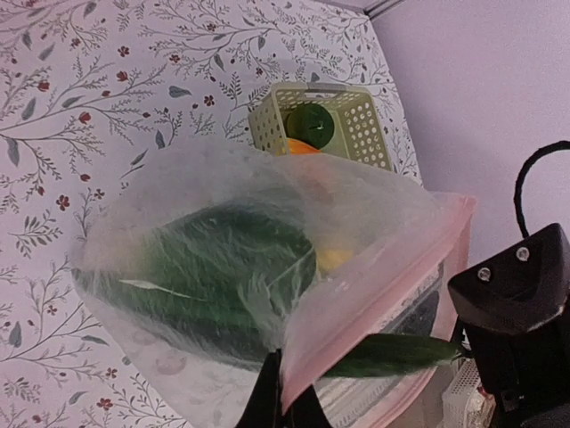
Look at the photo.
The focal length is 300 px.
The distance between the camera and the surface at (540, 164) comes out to 49.2 centimeters.
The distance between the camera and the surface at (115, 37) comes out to 32.4 centimeters.
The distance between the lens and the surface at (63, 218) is 28.3 centimeters.
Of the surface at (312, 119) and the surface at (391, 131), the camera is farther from the surface at (391, 131).
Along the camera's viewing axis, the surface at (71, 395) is 25.6 centimeters out.
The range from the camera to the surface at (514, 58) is 46.5 centimeters.
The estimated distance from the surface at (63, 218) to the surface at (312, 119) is 35.6 centimeters.
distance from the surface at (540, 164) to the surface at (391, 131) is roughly 35.7 centimeters
